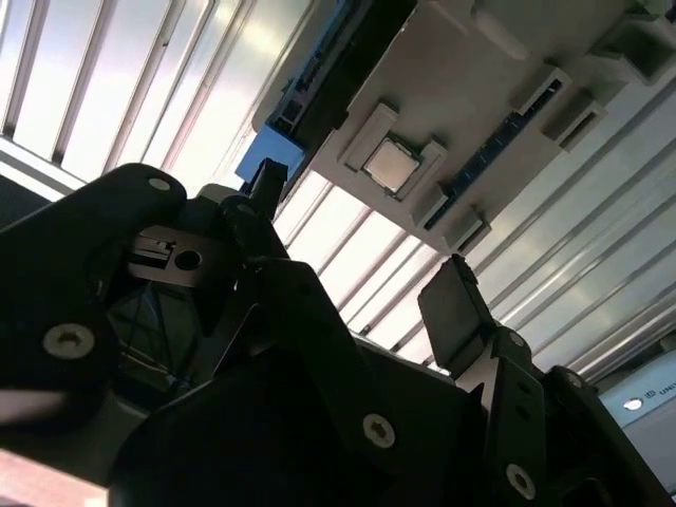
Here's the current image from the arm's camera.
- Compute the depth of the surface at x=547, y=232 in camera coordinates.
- 36.5 cm.
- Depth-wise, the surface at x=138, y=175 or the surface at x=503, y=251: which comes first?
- The surface at x=138, y=175.
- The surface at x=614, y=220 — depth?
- 35.6 cm.
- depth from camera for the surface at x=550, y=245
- 37.1 cm.
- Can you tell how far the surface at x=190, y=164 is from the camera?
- 34.7 cm.
